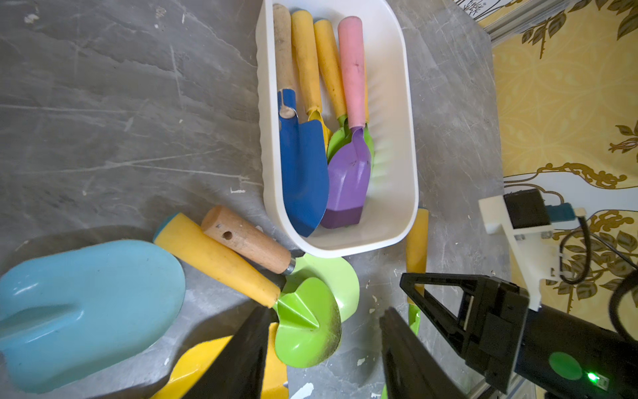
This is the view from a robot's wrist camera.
Seen from the reverse side of a transparent slide of this photo, which side of the purple shovel at (349, 167) is the blue shovel at (91, 302) on: left or right?
Answer: right
If the photo is rotated 180 degrees, on which side of the purple shovel at (349, 167) does the blue shovel at (91, 302) appear, left or right?
Answer: right
If someone wrongly assumed the purple shovel at (349, 167) and the blue shovel at (91, 302) were equally far from the camera, would they underestimate or overestimate how big the purple shovel at (349, 167) is compared with the blue shovel at (91, 302)?
Answer: underestimate
